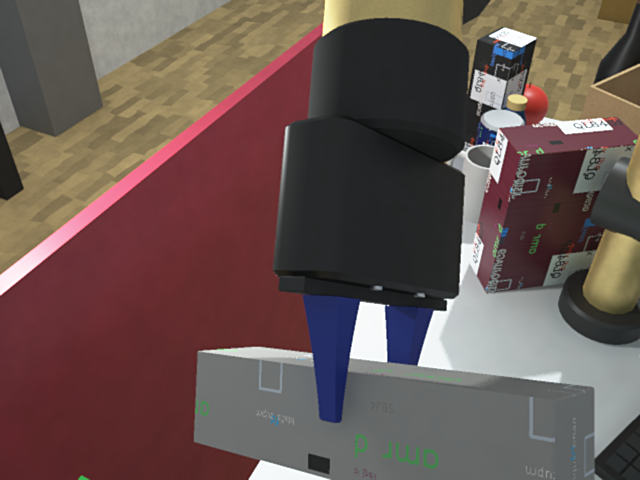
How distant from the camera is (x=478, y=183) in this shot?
0.941 meters

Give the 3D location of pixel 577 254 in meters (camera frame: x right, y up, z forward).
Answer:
(0.340, -0.019, 0.854)

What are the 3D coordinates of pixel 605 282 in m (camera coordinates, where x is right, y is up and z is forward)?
(0.344, -0.051, 0.778)

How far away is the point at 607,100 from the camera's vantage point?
84.7cm

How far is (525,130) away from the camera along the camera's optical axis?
0.771 meters

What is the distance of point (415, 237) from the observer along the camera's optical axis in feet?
0.929

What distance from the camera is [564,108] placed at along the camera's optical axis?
3.081m

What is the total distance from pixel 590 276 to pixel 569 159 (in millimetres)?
157

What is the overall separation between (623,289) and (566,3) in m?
3.899

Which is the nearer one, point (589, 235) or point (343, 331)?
point (343, 331)

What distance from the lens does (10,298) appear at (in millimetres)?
595

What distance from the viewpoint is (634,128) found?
83.1cm

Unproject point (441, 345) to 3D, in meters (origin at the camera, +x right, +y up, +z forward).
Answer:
(0.151, -0.131, 0.801)

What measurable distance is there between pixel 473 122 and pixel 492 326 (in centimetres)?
42.4

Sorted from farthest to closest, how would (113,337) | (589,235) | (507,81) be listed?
(507,81) > (589,235) > (113,337)

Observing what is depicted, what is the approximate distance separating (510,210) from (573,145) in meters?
0.102

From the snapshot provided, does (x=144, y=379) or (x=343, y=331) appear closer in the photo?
(x=343, y=331)

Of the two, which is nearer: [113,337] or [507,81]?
[113,337]

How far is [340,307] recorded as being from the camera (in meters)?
0.255

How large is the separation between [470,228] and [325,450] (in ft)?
2.467

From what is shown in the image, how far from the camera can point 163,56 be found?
3.471 m

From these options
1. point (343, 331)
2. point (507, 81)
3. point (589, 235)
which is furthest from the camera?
point (507, 81)

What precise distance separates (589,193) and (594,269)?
93 mm
